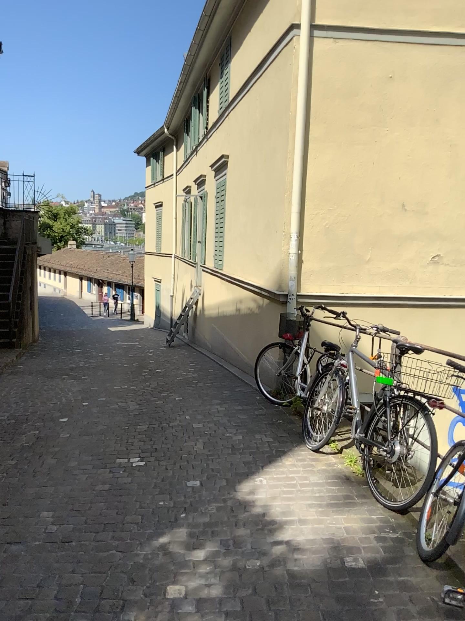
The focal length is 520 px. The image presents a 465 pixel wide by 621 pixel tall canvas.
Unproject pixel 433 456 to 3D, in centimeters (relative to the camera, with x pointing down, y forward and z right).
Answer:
(85, 298, 116)

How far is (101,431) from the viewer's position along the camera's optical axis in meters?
4.71

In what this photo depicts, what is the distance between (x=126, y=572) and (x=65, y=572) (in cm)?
30

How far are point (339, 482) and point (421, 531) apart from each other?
82 centimetres

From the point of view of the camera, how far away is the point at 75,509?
3193 mm

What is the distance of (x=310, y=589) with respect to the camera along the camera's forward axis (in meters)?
2.36

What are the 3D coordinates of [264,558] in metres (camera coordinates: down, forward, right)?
(1.27, 2.62, 0.16)

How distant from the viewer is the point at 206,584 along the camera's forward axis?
241 cm

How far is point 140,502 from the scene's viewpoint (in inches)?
129

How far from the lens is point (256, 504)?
3.23 m

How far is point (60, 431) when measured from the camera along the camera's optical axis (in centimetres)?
468

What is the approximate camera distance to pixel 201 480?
361 cm

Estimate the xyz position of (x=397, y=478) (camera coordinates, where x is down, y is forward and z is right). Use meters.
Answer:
(1.15, 3.52, 1.12)

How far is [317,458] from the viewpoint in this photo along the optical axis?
4004mm
